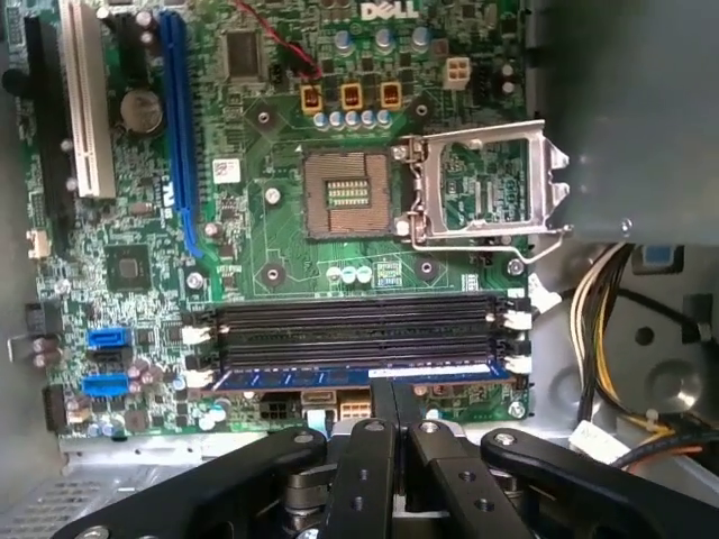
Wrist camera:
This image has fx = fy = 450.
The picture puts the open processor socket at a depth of 8.4 inches.
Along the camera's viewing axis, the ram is 8.1 inches out.
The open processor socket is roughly 1.6 inches across.
